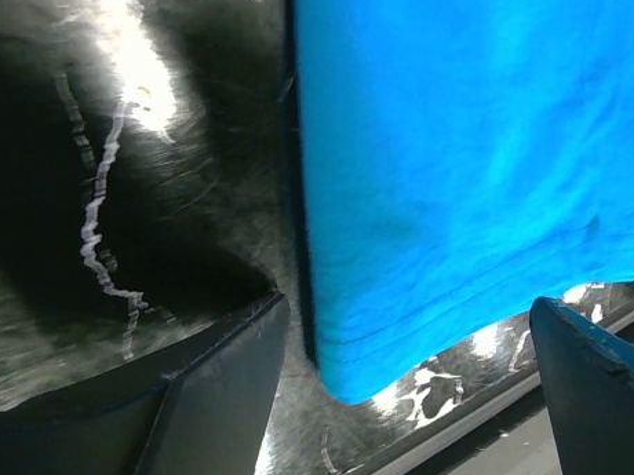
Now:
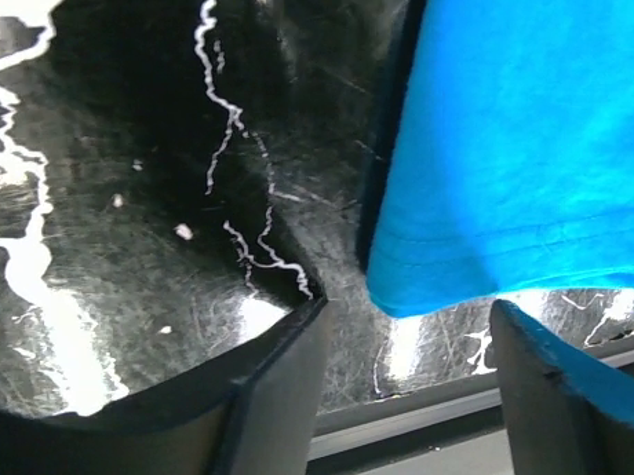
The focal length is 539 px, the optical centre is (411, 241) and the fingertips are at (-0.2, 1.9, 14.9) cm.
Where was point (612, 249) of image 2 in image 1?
[518, 287]
